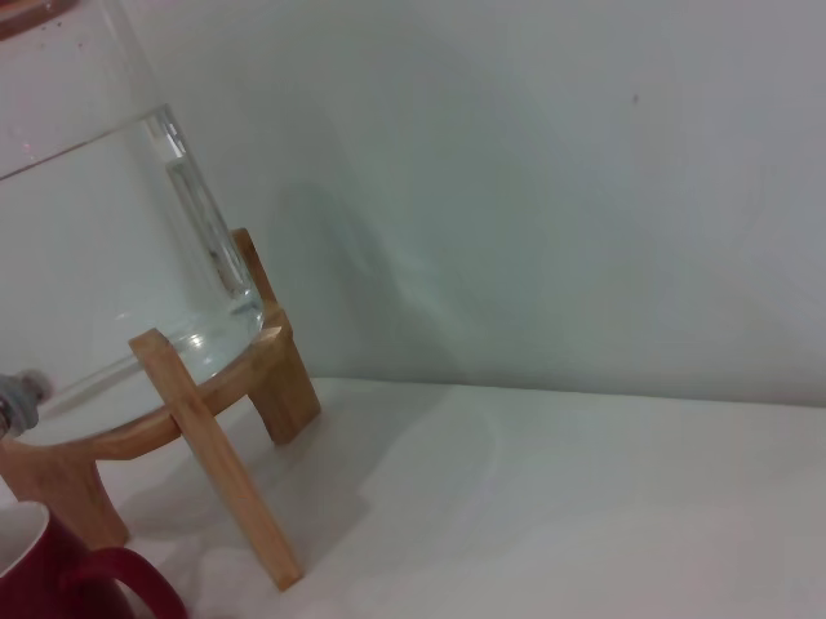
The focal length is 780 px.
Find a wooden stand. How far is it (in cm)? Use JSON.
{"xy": [56, 476], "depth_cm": 46.4}
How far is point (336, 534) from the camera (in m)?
0.426
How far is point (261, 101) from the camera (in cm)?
50.0
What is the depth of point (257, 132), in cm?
51.6
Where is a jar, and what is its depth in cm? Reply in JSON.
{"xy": [119, 250], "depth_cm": 36.5}
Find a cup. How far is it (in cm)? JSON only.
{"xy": [53, 579], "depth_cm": 34.5}
